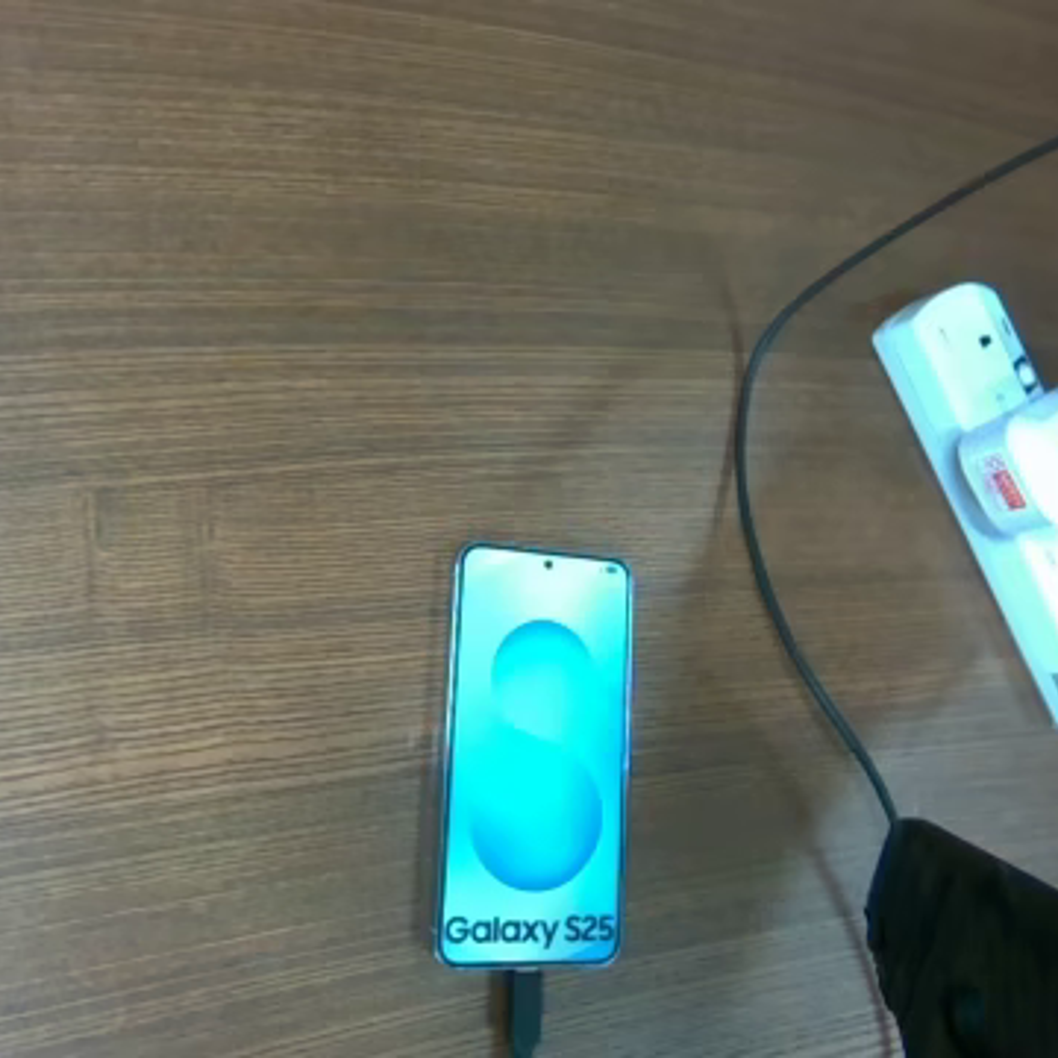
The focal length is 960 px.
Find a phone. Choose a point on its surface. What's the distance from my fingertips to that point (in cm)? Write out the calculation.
Where the fingertips would meet: pixel (414, 869), depth ~ 9.5 cm
Phone: pixel (533, 812), depth ~ 33.7 cm
Ahead = object depth - fingertip depth = 33.7 - 9.5 = 24.2 cm
Right of the fingertips ~ 4.0 cm
Down from the fingertips ~ 6.6 cm
Total distance = sqrt(ahead**2 + right**2 + down**2) = sqrt(24.2**2 + 4.0**2 + 6.6**2) = 25.4 cm
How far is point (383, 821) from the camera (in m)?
0.33
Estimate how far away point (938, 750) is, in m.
0.41
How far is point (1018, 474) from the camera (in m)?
0.38
